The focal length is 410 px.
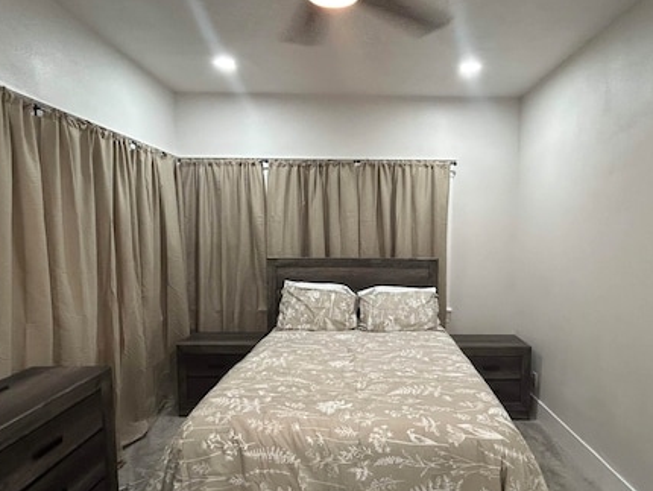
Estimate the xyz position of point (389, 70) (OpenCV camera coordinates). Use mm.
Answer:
(493, -1304, 3102)

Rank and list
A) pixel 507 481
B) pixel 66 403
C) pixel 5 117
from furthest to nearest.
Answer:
pixel 5 117 > pixel 66 403 > pixel 507 481

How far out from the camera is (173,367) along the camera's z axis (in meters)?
3.55

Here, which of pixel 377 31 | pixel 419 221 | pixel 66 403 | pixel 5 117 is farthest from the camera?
pixel 419 221

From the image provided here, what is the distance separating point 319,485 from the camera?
148cm

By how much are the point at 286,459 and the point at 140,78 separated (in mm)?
2992

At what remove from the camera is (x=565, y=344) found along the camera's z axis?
2.68 metres

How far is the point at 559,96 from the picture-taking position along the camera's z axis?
2.88m

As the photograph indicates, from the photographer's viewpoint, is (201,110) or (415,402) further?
(201,110)

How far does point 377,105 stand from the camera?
3.77m

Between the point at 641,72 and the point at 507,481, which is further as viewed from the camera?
the point at 641,72

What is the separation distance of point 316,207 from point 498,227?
1.71m

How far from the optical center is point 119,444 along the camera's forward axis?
9.14ft

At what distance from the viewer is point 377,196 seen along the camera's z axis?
148 inches

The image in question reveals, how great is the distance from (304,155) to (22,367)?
2.56 meters

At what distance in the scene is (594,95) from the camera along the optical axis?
241 centimetres

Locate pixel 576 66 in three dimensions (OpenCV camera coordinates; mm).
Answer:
(1678, -1194, 2636)

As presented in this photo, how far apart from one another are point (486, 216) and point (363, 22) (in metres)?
2.11

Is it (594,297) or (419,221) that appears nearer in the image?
(594,297)

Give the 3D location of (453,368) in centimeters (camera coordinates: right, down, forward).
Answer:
(70, 67, 215)

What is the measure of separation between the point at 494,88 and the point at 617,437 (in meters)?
2.75

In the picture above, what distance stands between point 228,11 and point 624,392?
2965 millimetres

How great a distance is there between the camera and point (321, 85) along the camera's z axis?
354 cm
